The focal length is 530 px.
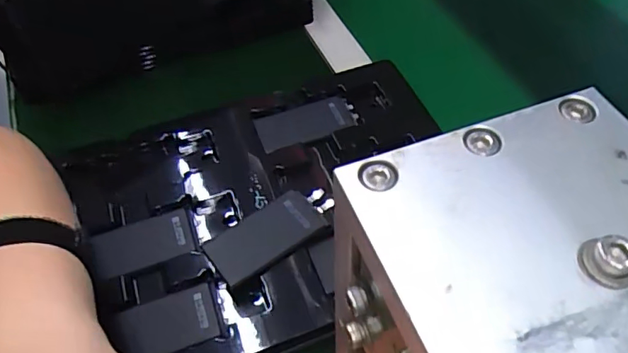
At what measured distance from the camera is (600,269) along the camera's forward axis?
112mm

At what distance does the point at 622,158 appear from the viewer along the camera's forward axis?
13.3 cm

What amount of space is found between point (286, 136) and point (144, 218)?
135 millimetres

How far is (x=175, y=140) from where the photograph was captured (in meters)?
0.455

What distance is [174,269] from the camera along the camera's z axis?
38.0 centimetres

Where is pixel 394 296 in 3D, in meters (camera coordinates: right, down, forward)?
(0.017, 0.026, 0.113)

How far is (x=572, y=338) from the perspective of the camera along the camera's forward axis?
10.5 cm

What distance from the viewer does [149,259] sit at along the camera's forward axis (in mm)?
384

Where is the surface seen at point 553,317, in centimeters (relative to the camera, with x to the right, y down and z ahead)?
(4.9, 2.9, 10.8)

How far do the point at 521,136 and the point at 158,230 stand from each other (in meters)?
0.321

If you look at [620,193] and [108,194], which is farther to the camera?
[108,194]

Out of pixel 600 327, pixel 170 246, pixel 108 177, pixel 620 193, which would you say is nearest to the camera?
pixel 600 327

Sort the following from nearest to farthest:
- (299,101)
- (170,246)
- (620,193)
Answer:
(620,193)
(170,246)
(299,101)

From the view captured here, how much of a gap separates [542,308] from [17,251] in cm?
24.4

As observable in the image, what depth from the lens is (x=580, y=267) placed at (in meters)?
0.114

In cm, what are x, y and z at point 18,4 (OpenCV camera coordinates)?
(-22.4, -13.0, 40.8)

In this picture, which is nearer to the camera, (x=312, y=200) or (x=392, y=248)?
(x=392, y=248)

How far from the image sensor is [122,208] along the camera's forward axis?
42.0cm

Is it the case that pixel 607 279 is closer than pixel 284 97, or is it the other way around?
pixel 607 279

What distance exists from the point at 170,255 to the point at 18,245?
0.133 m

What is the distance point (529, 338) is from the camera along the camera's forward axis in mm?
105

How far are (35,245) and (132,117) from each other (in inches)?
10.82
